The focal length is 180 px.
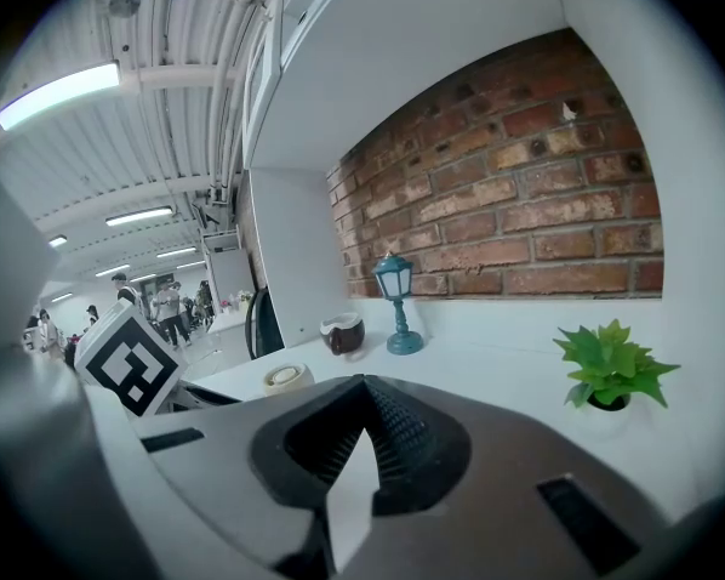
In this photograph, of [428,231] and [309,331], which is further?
[309,331]

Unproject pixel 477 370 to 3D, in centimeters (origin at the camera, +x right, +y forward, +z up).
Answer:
(17.1, 23.5, -12.1)

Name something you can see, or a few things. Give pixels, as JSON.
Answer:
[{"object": "fan", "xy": [286, 376]}]

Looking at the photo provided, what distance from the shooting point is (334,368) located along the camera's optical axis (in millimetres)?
342

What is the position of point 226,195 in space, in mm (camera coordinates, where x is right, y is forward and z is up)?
(-2330, 2494, 1596)

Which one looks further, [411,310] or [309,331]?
[309,331]

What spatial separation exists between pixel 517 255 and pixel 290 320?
1.822ft

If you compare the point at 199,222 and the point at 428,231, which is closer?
the point at 428,231

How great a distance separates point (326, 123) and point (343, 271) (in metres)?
0.417

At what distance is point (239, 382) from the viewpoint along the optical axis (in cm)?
33.8

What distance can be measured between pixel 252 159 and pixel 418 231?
1.565 ft

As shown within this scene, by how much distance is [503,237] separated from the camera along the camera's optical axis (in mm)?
294

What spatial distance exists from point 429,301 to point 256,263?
2.488 meters

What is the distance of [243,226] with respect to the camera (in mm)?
2541

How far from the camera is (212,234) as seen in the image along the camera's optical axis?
2465 millimetres

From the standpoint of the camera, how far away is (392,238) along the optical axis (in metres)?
0.504

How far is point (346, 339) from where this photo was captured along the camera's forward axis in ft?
1.233

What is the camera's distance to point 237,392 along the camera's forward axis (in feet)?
0.996
